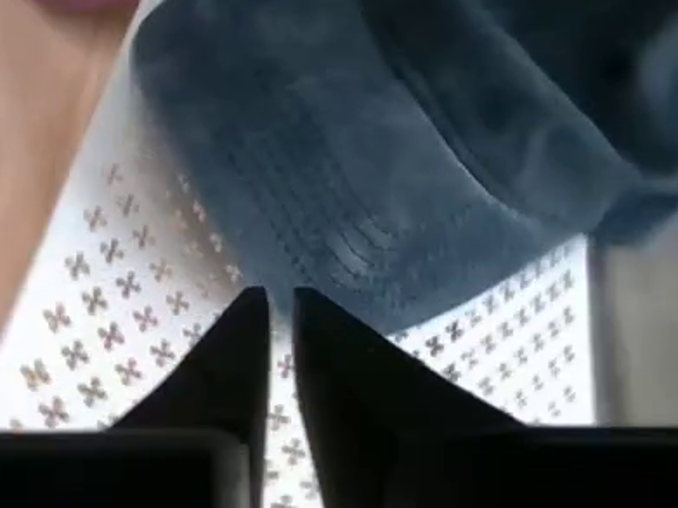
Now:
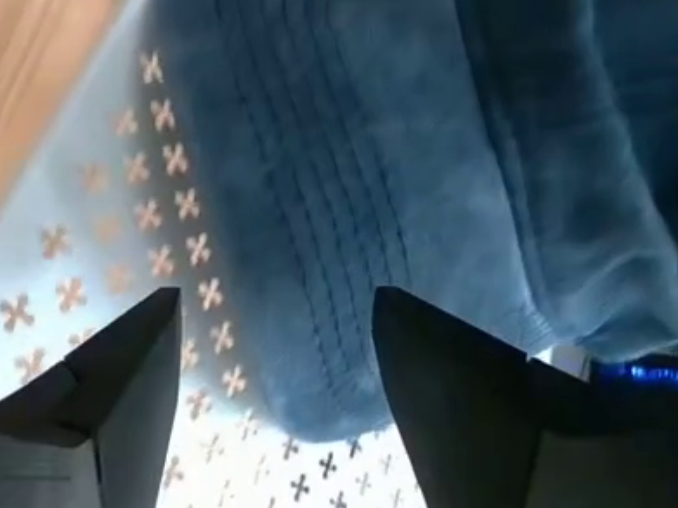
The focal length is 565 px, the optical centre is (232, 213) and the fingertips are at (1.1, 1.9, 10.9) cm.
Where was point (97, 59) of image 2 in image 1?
[107, 103]
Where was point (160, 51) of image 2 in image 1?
[139, 80]
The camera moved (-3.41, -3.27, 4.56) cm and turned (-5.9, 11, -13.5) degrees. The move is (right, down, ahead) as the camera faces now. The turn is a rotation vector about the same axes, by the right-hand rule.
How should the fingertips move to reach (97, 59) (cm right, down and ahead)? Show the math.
Same point in image 1: (107, 103)
Lens distortion: small
With the camera's turn undone = (107, 103) rotated by (5.9, -11, 13.5) degrees = (22, -10)
Parallax in x = 22 - 97 = -75 px
Pixels from centre = 22 - 232 = -210 px
Depth = (focal length · move right - pixels from centre · move ahead) / parallax = (565 · (-3.41) - (-210) · 4.56) / (-75) = (-1926.65 - (-957.6)) / (-75) = -969.05 / (-75) = 12.9 cm
Right of the camera = (x - centre x) · depth / focal length = (97 - 232) · 12.9 / 565 = -3.1 cm
Down from the camera = (y - centre y) · depth / focal length = (59 - 213) · 12.9 / 565 = -3.5 cm
From the fingertips = (right, down, depth) - fingertips = (-3.1, -3.5, 12.9) - (1.1, 1.9, 10.9) = (-4.2, -5.4, 2.0) cm
Between the fingers? no
